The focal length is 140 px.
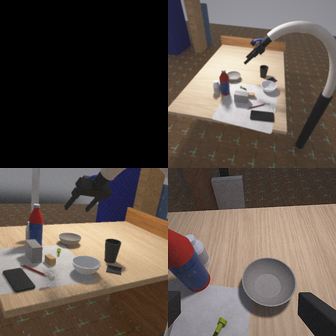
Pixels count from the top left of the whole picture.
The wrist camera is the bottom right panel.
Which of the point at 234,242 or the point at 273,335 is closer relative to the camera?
the point at 273,335

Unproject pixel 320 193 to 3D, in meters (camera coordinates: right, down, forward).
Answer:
(0.916, -0.793, 1.953)

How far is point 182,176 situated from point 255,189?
111.3cm

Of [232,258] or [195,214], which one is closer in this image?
[232,258]

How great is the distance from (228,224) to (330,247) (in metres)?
0.34

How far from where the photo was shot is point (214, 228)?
0.50m

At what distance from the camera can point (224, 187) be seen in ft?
4.57

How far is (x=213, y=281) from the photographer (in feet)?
1.22

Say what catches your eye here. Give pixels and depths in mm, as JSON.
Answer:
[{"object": "bottle", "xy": [178, 255], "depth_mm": 239}, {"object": "bowl", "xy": [269, 281], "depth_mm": 364}, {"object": "bolt", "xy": [219, 326], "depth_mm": 293}]

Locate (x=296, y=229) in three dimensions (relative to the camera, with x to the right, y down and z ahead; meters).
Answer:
(0.148, -0.077, 0.482)

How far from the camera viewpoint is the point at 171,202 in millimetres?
2014

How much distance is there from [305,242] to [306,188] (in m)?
1.91

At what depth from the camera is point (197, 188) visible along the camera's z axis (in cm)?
110.4

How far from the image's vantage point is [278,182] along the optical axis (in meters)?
2.20

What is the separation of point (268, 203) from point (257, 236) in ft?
5.02

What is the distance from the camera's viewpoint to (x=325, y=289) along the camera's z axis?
1.159 feet

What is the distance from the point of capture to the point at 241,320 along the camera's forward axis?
312mm
